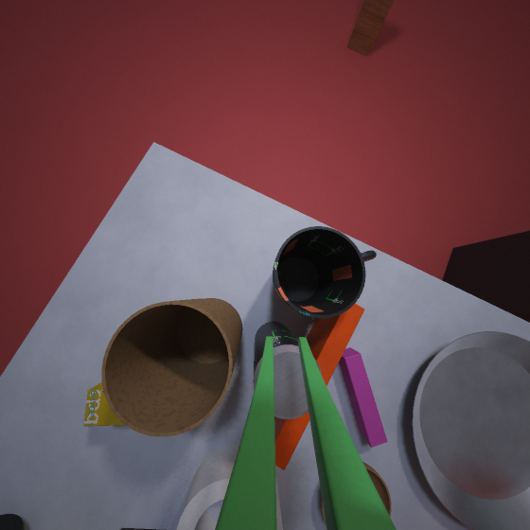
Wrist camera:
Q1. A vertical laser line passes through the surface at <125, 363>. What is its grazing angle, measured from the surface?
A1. Around 0 deg.

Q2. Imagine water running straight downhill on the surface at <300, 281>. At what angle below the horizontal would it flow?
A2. Around 0 deg.

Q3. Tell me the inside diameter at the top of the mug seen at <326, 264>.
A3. Around 8 cm.

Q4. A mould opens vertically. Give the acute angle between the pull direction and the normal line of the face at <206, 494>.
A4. Around 1 deg.

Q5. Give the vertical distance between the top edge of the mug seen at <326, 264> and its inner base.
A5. Around 11 cm.

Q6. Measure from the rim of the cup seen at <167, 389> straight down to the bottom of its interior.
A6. Around 13 cm.

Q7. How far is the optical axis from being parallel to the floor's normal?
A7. Around 8 deg.

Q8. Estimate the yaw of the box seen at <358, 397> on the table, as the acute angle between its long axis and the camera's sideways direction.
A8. Around 75 deg.

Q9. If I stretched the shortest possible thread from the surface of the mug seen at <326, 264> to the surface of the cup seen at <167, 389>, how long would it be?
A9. Around 5 cm.

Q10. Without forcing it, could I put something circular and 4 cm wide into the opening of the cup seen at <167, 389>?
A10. Yep.

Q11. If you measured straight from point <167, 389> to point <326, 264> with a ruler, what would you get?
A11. Around 22 cm.

